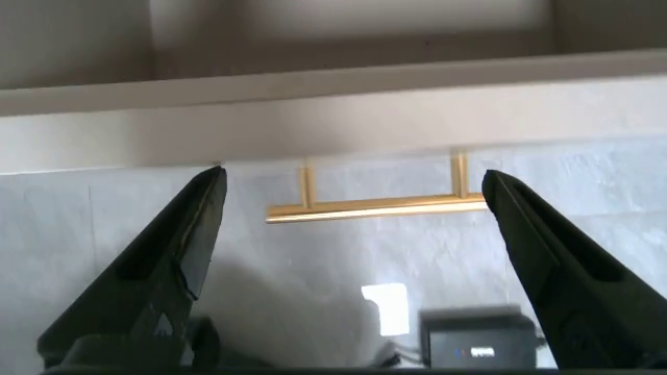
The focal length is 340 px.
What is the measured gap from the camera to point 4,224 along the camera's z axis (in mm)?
726

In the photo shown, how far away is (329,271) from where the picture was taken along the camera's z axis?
729 millimetres
